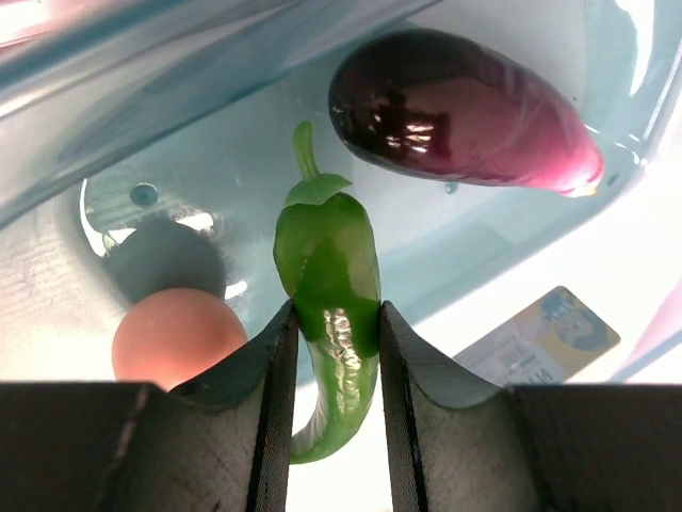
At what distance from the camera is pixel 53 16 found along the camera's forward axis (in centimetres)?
10.7

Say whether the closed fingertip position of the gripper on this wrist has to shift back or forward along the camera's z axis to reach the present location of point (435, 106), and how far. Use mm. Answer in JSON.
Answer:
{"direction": "back", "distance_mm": 31}

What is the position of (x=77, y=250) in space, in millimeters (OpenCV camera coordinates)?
(-94, -1, 146)

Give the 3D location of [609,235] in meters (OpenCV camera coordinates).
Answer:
(0.203, -0.012, 0.310)

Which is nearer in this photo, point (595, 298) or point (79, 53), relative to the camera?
point (79, 53)

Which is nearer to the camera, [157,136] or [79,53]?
[79,53]

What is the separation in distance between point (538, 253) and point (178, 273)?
23.3cm

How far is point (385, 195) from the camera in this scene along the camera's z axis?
194 millimetres

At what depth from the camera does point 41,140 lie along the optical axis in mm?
122

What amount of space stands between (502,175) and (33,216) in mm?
159

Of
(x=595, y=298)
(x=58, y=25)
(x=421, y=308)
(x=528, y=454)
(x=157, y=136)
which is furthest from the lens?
(x=595, y=298)

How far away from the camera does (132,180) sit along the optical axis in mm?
141

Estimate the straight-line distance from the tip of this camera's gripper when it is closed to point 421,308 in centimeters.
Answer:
12.7

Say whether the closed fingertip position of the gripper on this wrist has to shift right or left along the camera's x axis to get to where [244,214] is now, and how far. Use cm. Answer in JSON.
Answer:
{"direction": "left", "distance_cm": 3.7}

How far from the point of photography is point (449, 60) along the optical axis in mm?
118

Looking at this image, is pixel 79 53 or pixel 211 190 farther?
pixel 211 190

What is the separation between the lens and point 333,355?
5.61 inches

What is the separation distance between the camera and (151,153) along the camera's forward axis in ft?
0.452

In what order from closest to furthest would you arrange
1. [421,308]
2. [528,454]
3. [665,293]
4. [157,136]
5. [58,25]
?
[528,454], [58,25], [157,136], [421,308], [665,293]

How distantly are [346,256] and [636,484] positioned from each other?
0.101m

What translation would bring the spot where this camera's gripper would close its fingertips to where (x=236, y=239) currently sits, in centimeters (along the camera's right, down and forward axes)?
(-4.2, -2.3, 2.2)

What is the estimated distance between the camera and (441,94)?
0.387 feet

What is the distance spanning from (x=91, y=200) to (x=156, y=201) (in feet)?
0.066

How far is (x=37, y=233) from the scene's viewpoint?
13.7 centimetres

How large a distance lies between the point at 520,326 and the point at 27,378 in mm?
263

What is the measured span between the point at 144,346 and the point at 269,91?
98 mm

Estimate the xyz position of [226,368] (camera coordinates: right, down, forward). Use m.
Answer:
(-0.024, 0.024, 0.086)
